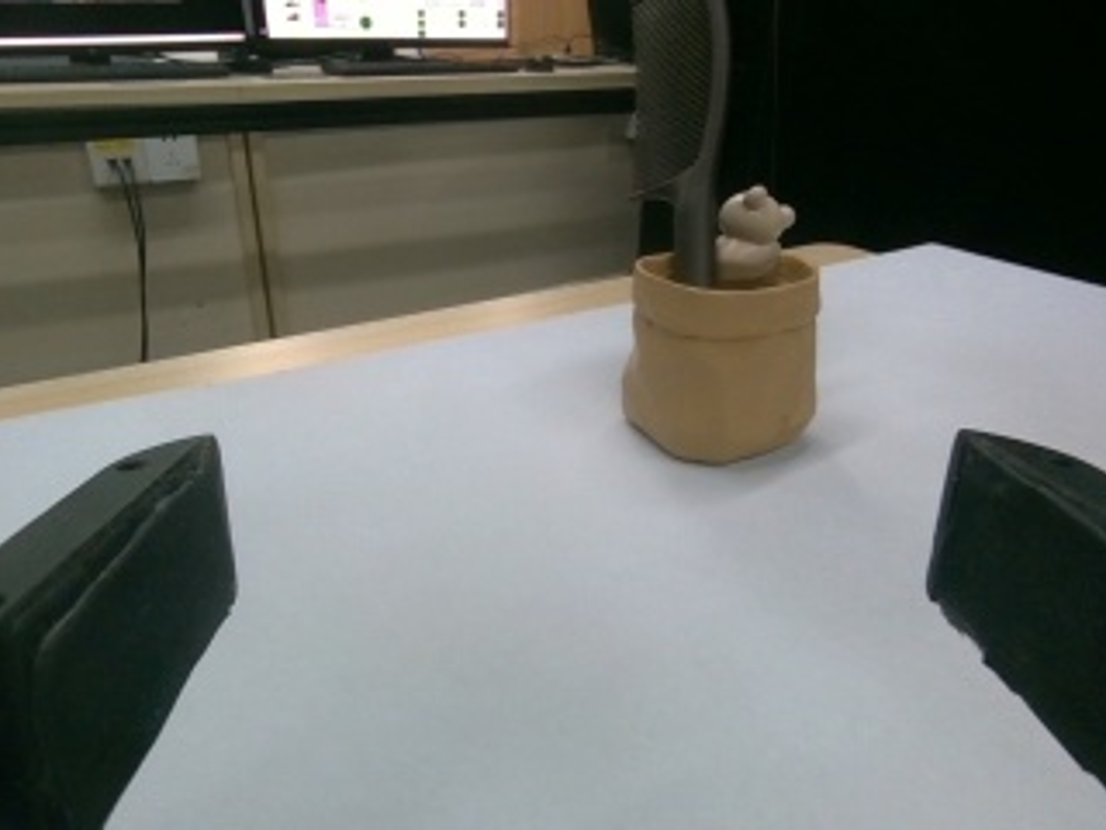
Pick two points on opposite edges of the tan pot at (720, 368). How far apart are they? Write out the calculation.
Actual span ≈ 7.6 cm
Edge pixels: (630, 357), (813, 357)
Span in the image = 813 − 630 = 183 px
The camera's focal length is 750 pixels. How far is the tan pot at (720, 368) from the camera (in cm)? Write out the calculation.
Distance from the camera = focal length × actual span ÷ span in the image = 750 × 7.6 ÷ 183 = 31.1 cm
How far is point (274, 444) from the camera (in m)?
0.332
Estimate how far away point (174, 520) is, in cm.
7.9
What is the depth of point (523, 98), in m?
1.457
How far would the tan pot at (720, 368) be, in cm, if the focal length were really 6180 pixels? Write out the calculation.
Distance from the camera = focal length × actual span ÷ span in the image = 6180 × 7.6 ÷ 183 = 256.7 cm
